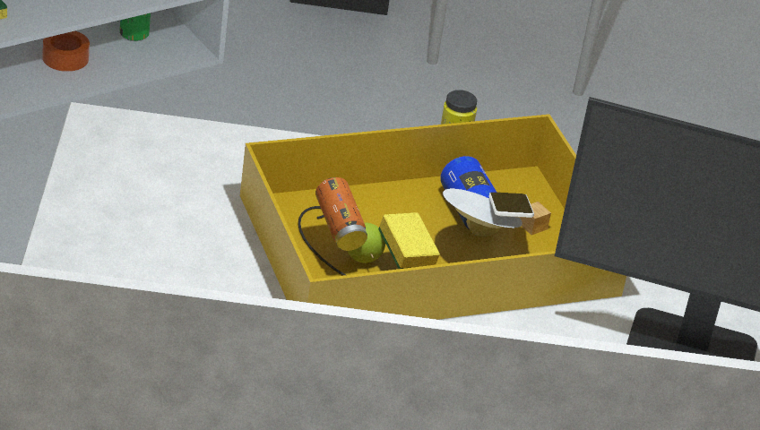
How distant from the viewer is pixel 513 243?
397.4cm

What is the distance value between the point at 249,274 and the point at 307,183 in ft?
0.910

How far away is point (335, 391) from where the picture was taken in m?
3.162

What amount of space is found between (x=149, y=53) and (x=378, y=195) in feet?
4.966

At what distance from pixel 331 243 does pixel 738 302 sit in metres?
0.735

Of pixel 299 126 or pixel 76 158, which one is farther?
pixel 299 126

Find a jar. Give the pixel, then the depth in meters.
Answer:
(341, 213), 3.793 meters

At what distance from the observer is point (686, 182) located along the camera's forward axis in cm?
358.6

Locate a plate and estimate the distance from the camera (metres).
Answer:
[479, 209], 3.900 metres

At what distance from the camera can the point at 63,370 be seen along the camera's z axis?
10.391 feet

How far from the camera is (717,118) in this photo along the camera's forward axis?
18.041ft

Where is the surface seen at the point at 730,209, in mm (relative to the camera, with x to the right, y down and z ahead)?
(580, -10, 3592)

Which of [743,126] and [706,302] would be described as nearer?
[706,302]

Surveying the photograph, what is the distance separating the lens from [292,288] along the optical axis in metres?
3.730

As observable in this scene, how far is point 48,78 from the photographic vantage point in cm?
525.3

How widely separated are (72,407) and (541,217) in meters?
1.117

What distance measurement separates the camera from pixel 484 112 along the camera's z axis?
5393 mm

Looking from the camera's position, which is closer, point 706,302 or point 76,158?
point 706,302

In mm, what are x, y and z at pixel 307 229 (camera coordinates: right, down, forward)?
(-131, 27, 3931)
